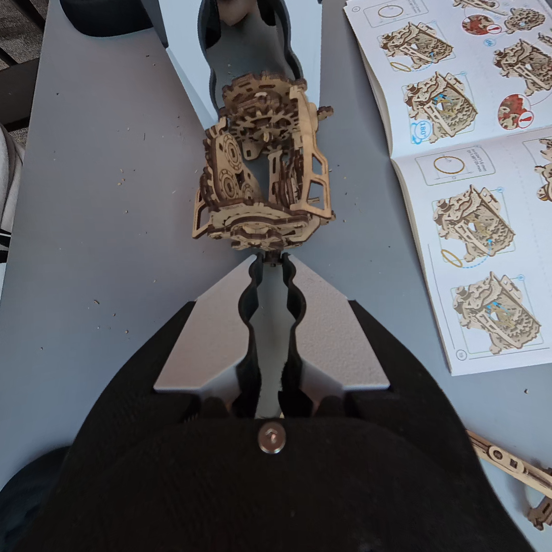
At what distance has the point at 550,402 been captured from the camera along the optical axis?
136mm

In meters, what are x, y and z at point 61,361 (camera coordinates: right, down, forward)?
(-0.155, 0.062, 0.167)

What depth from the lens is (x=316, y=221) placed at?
0.378 feet

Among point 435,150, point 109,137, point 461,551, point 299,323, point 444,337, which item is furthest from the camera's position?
point 109,137

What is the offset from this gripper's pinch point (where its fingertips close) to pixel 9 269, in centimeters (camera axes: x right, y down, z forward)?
(-21.0, 0.8, 3.0)

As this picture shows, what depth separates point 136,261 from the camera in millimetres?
176

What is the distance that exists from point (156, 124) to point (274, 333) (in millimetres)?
199

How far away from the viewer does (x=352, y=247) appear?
0.163m

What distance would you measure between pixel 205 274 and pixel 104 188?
4.51 inches

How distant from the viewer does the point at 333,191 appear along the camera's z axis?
17.1 centimetres

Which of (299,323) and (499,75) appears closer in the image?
(299,323)

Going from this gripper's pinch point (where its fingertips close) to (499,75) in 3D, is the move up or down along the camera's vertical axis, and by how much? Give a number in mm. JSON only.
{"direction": "up", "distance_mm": 126}

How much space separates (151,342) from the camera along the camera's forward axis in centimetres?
7.7

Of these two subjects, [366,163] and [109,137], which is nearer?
[366,163]

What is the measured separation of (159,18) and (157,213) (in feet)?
0.365

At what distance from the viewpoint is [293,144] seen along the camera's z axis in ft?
0.397

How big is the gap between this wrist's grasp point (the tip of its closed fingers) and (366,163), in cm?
10.1

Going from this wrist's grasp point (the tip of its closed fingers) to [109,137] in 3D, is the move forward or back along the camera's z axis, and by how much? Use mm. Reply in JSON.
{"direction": "forward", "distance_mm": 44}

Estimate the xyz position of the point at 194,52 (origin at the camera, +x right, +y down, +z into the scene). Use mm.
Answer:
(-48, -132, 137)

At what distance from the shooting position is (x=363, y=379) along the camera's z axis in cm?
6.6

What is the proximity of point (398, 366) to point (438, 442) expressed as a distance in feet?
0.064

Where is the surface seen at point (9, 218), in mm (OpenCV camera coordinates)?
(-241, -52, 209)

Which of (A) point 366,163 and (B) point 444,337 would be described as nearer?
(B) point 444,337

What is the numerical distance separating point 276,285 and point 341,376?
3.97 inches

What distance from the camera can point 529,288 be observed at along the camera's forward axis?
0.478 feet

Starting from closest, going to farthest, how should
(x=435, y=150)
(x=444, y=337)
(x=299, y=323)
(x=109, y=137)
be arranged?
1. (x=299, y=323)
2. (x=444, y=337)
3. (x=435, y=150)
4. (x=109, y=137)

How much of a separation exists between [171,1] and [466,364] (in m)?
0.268
